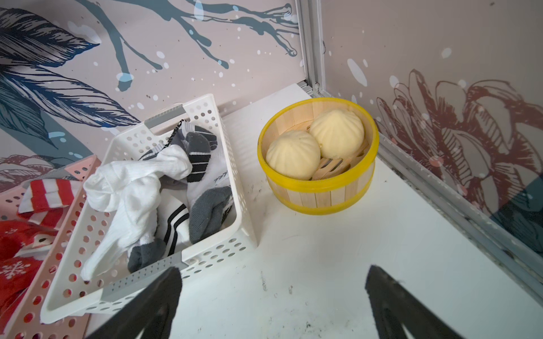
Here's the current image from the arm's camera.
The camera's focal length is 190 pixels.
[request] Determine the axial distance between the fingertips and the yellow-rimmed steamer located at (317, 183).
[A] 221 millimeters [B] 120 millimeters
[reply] B
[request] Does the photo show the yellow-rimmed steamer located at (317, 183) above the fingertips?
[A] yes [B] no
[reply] A
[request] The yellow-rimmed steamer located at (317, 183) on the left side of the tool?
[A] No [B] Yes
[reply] A
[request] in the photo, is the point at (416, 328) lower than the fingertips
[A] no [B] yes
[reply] B
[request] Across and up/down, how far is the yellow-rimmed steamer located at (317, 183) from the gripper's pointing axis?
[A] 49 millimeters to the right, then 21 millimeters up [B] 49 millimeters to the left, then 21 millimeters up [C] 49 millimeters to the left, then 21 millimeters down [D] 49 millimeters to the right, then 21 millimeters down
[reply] D
